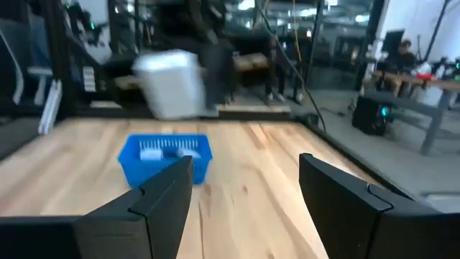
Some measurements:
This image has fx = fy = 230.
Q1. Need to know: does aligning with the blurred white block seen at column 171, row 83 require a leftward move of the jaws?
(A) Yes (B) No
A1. (A) Yes

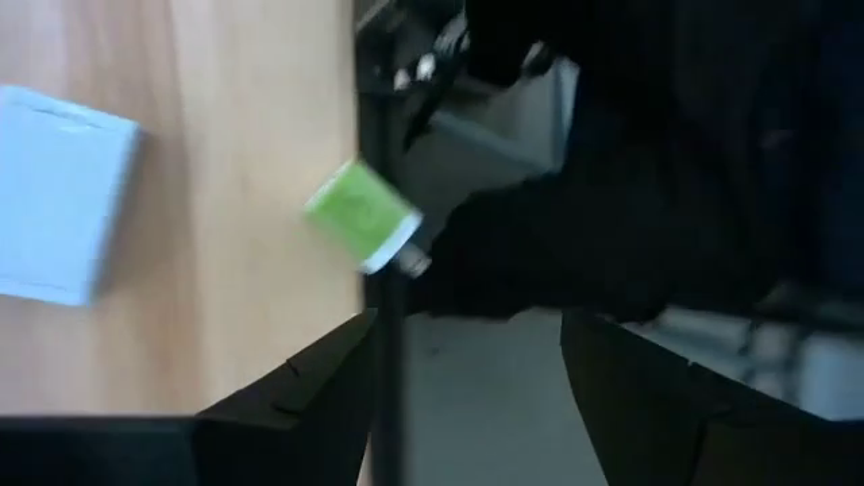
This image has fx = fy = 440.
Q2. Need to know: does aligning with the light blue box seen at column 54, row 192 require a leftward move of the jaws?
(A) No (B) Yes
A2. (B) Yes

